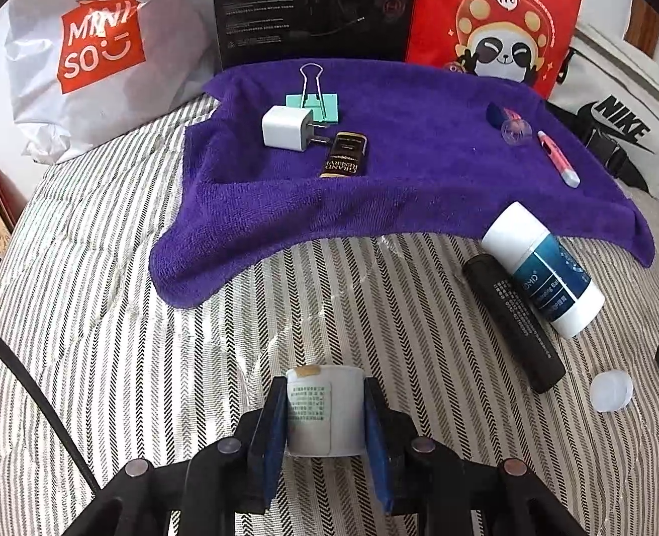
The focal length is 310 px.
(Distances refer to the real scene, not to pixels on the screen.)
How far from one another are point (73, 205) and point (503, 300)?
0.321 metres

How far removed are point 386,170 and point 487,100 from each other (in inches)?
8.14

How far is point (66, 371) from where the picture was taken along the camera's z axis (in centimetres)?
11.6

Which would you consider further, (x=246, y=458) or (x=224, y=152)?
(x=224, y=152)

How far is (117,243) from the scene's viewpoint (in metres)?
0.168

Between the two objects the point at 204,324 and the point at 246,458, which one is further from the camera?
the point at 204,324

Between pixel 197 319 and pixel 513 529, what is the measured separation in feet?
0.485

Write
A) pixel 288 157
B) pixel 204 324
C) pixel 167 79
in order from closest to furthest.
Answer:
pixel 204 324, pixel 288 157, pixel 167 79

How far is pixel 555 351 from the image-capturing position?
12.3cm

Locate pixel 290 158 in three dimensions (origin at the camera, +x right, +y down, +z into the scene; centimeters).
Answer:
(-2.6, -7.6, 20.3)

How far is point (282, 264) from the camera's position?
15.9 centimetres

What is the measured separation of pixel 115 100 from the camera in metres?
0.208

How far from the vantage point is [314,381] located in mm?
98

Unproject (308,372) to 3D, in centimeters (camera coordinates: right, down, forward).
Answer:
(-0.7, 3.5, 10.1)

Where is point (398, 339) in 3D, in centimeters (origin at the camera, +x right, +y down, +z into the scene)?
(3.2, 3.2, 13.6)

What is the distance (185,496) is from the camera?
50mm

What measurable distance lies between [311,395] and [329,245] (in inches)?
3.52

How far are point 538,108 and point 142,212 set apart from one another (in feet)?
1.327

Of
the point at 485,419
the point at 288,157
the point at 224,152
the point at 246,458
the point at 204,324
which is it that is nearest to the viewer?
the point at 246,458

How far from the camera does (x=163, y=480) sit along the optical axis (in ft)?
0.197

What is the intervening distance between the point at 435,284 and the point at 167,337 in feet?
0.454

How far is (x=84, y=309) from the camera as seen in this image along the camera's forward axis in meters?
0.139

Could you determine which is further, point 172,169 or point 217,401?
point 172,169
